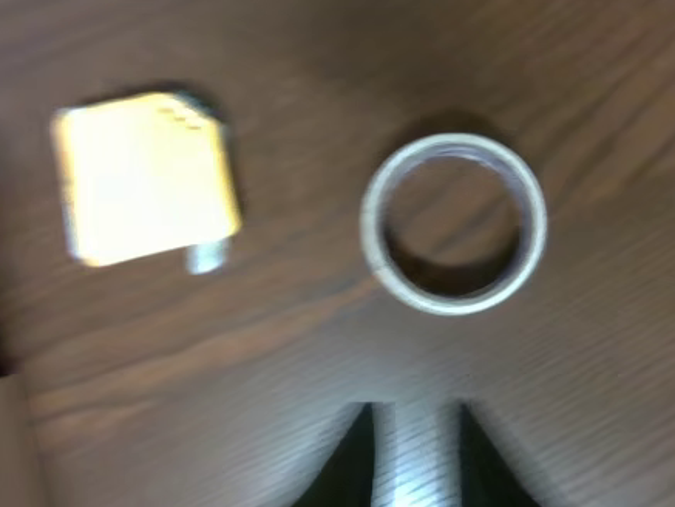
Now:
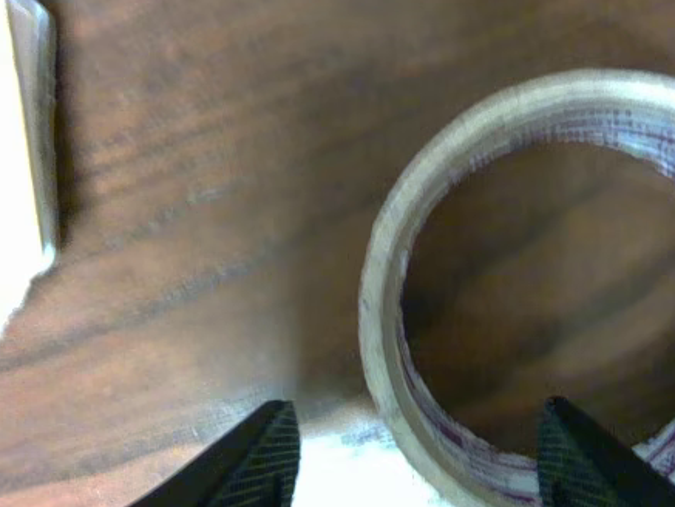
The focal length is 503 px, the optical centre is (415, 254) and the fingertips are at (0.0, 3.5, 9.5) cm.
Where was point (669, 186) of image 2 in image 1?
[487, 173]
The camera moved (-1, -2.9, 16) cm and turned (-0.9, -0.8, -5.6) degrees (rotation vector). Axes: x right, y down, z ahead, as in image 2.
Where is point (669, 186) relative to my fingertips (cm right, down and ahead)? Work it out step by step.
In image 1: (487, 173)
Lens distortion: small
With the camera's turn undone = (487, 173) rotated by (0.9, 0.8, 5.6) degrees = (502, 172)
Disparity in x = 502 - 669 = -167 px
Pixels from centre = 502 - 415 = 87 px
Depth = (focal length · move right - pixels from centre · move ahead) / disparity = (503 · (-1) - 87 · 16) / (-167) = (-503 - 1392) / (-167) = -1895 / (-167) = 11.3 cm
Right of the camera = (x - centre x) · depth / focal length = (669 - 415) · 11.3 / 503 = 5.7 cm
Down from the camera = (y - centre y) · depth / focal length = (186 - 254) · 11.3 / 503 = -1.5 cm
Offset = (right, down, depth) - fingertips = (5.7, -1.5, 11.3) - (0.0, 3.5, 9.5) = (5.7, -5.0, 1.8) cm
Between the fingers? no
